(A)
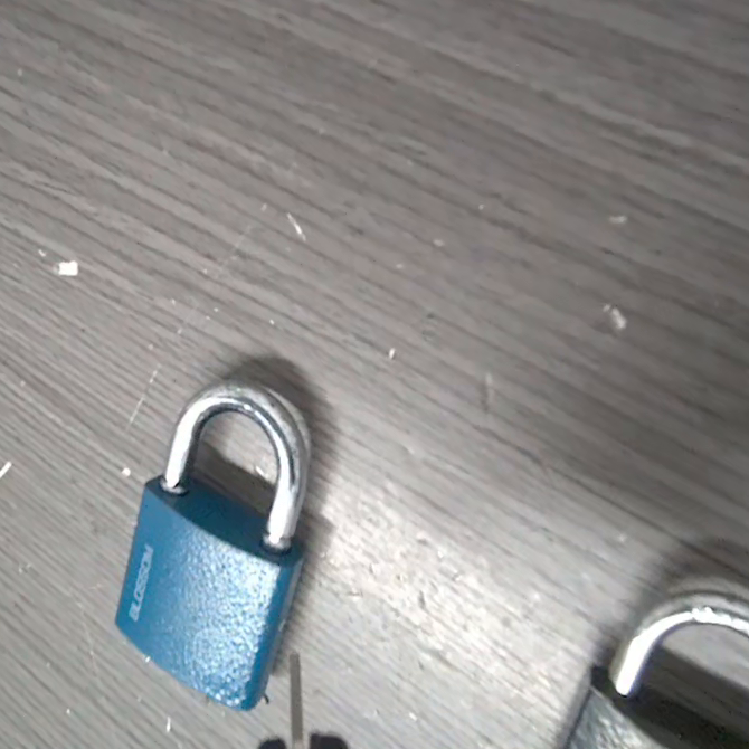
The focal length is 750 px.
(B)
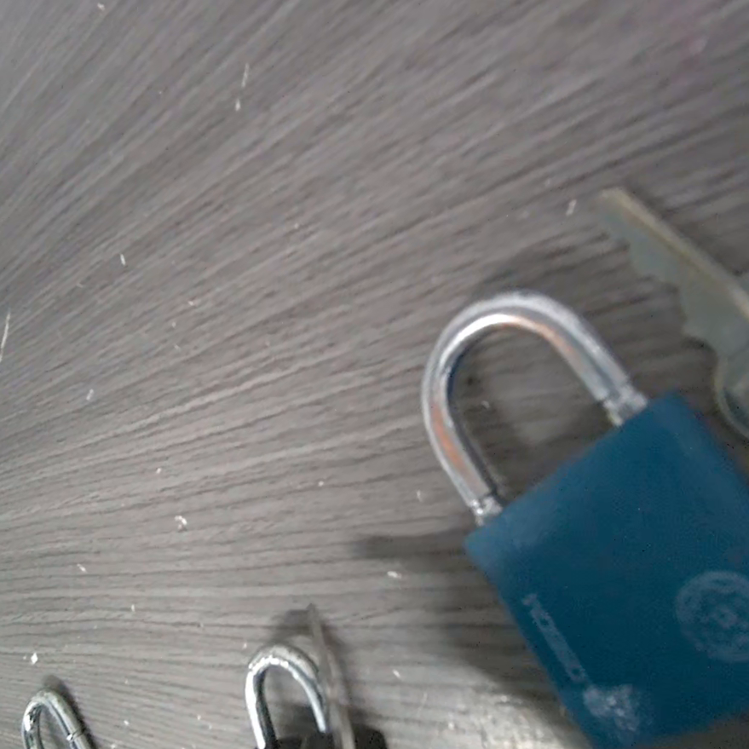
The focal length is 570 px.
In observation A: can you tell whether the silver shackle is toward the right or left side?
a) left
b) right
a
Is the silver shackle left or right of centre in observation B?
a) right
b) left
a
